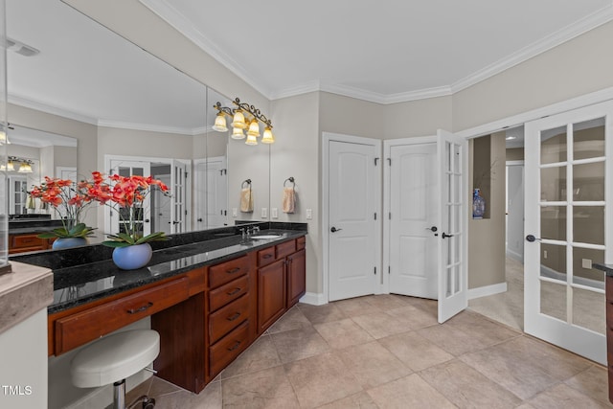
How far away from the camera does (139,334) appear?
139cm

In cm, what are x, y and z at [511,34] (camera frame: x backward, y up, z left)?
(-227, 150, -182)

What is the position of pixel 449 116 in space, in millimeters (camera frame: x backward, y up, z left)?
(-3227, 1111, -1806)

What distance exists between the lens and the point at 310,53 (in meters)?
2.54

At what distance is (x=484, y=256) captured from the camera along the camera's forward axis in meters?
3.36

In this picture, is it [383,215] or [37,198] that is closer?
[37,198]

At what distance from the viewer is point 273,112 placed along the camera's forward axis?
133 inches

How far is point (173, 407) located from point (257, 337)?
795mm

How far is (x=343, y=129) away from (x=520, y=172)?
435cm

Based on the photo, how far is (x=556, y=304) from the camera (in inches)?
88.9

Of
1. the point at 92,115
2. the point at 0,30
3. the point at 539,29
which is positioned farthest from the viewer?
the point at 539,29

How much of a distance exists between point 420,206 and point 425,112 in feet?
3.99

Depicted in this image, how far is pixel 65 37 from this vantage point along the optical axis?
4.64 feet

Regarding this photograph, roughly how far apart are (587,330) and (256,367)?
2.66 meters

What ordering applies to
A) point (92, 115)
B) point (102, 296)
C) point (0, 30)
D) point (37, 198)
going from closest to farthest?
point (0, 30), point (102, 296), point (37, 198), point (92, 115)

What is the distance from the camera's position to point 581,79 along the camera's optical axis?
2.10 metres

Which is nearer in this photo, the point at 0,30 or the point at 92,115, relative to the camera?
the point at 0,30

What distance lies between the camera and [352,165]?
3.29m

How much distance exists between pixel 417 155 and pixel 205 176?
2574 mm

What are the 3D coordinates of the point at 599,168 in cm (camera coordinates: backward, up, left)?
(-204, 29, -233)

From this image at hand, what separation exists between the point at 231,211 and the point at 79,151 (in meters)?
1.49

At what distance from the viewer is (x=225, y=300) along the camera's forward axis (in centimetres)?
182

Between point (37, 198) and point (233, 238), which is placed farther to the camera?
point (233, 238)
